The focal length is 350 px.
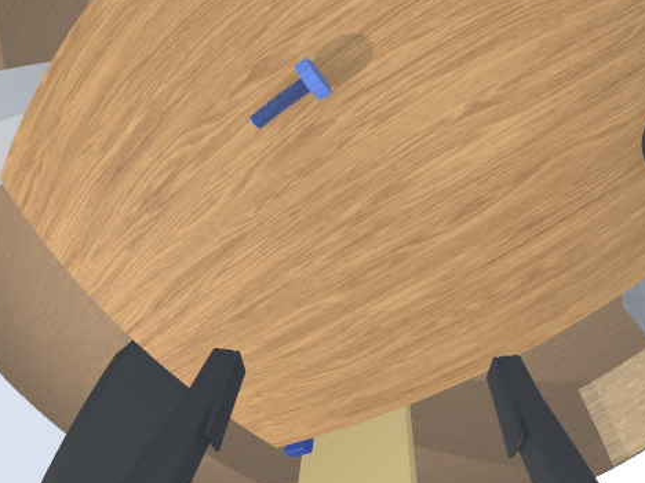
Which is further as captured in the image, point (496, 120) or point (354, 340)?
point (354, 340)

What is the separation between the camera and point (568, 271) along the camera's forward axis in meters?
0.44

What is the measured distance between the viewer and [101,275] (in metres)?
0.55

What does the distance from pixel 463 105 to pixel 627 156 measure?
0.860 feet

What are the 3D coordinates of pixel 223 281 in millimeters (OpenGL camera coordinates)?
(-150, -60, -512)

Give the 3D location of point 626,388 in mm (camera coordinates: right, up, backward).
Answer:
(1741, -875, -1339)

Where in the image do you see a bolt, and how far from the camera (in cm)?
(294, 92), 34.5 cm

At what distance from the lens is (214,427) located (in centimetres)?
8.9

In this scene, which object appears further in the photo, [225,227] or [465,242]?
[225,227]

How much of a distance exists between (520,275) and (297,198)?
0.34 metres

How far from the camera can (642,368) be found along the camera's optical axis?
133.3cm

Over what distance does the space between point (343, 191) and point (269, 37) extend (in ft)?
0.68

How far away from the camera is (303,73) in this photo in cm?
32.2

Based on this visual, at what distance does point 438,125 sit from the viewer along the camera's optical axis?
371 mm

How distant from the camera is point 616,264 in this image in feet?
1.37

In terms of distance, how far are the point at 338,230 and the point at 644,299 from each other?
1.43 meters

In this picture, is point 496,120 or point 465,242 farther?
point 465,242

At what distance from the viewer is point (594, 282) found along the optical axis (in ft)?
1.44
